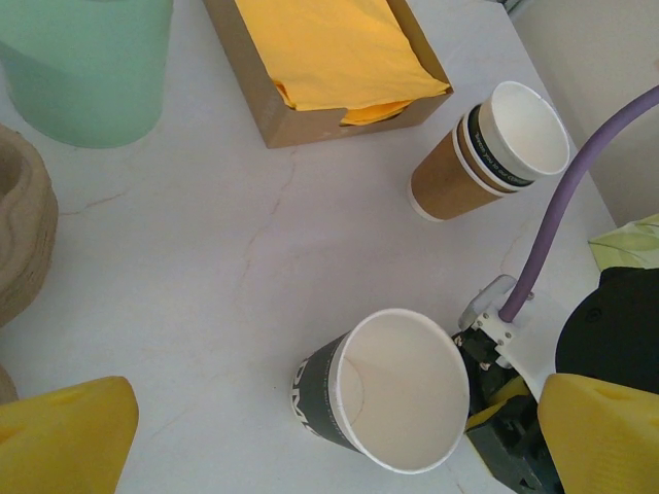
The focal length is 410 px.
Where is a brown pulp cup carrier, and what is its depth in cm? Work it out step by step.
Position in the image: (28, 203)
Endpoints: (29, 143), (29, 304)
Size in the image = 304 - 143 = 161 px
Physical size ≈ 8.5 cm
Depth = focal length · physical size / size in the image = 410 · 8.5 / 161 = 21.6 cm
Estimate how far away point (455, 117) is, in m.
0.510
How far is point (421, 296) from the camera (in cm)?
38.9
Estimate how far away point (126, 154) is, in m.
0.314
